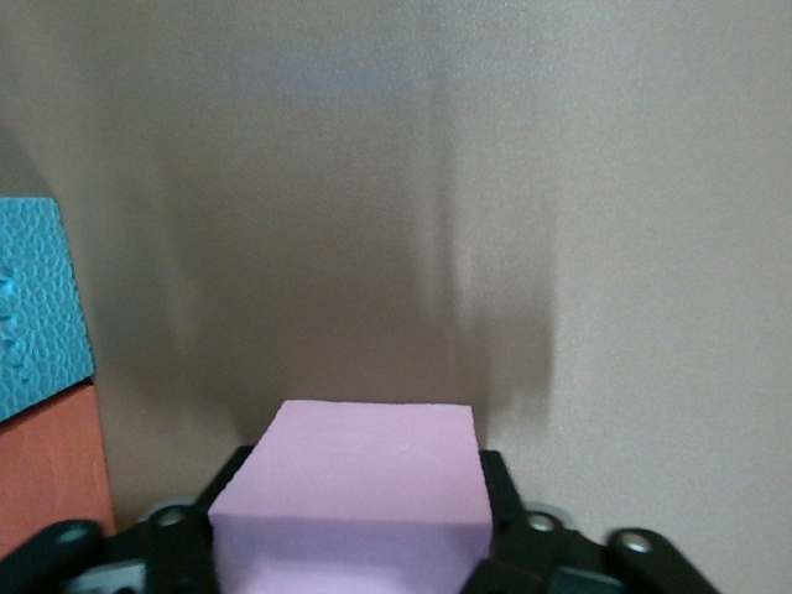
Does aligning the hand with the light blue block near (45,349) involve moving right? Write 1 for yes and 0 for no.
0
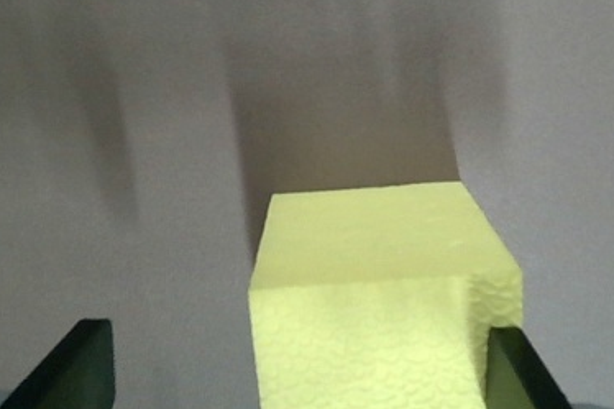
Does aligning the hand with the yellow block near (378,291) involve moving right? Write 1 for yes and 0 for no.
1
